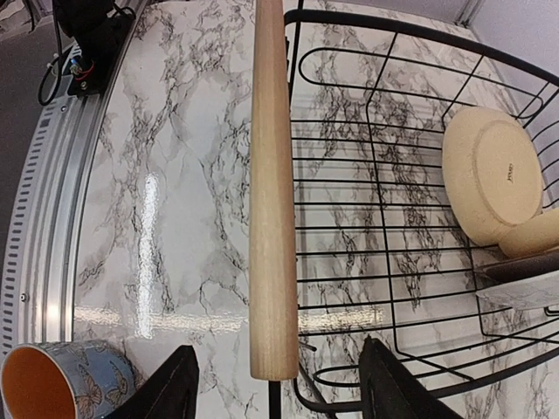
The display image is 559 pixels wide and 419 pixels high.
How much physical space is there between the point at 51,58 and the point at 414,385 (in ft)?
2.136

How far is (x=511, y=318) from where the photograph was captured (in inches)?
11.56

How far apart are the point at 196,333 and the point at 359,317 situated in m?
0.169

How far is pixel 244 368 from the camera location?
26.9 cm

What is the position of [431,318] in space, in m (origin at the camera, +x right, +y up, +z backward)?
(0.179, -0.126, -0.294)

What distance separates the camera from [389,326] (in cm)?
29.0

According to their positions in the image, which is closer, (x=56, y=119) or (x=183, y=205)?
(x=183, y=205)

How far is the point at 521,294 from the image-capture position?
19.1 centimetres

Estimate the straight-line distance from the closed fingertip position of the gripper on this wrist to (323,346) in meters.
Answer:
0.213

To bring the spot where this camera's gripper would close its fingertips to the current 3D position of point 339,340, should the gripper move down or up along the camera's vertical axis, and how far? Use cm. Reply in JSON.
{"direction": "down", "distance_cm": 8.6}

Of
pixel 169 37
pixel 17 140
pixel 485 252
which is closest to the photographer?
pixel 485 252

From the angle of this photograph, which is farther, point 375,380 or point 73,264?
point 73,264

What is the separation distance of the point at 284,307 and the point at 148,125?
33.7cm

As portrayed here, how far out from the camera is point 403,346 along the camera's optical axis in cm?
28.3

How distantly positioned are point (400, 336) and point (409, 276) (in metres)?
0.068

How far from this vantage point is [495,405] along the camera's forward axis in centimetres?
25.3

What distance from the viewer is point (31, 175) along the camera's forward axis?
32.7 centimetres

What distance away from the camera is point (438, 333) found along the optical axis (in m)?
0.288

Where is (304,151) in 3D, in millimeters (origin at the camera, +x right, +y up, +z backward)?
(38, 67, -357)

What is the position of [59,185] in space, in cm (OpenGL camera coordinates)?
(-27.8, 2.8, -32.4)

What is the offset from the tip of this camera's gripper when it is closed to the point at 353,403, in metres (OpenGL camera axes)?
(0.040, -0.053, -0.039)

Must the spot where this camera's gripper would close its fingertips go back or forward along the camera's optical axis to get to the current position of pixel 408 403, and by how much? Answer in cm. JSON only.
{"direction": "back", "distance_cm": 3.8}

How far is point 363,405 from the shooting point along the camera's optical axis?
0.083 m

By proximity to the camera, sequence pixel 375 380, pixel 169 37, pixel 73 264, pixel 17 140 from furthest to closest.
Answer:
1. pixel 169 37
2. pixel 17 140
3. pixel 73 264
4. pixel 375 380

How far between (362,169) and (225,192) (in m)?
0.164

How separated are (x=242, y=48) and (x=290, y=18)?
0.207 meters

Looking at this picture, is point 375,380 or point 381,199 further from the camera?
point 381,199
